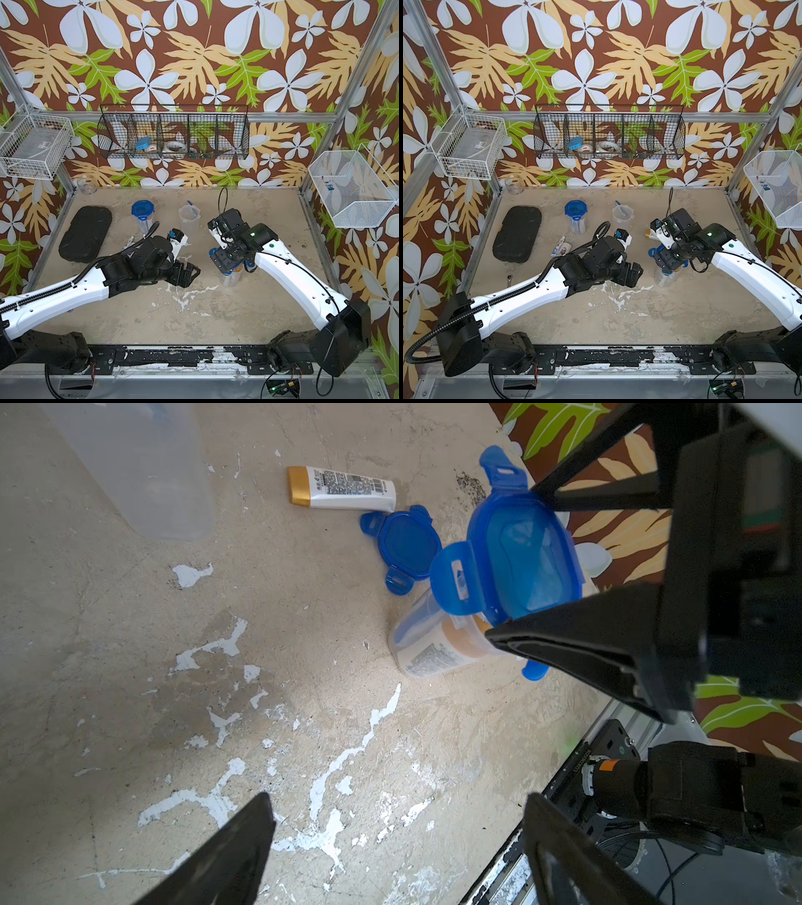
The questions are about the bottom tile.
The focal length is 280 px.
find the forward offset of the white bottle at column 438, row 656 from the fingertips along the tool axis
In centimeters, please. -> 14.9 centimeters
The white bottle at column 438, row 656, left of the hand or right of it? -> right
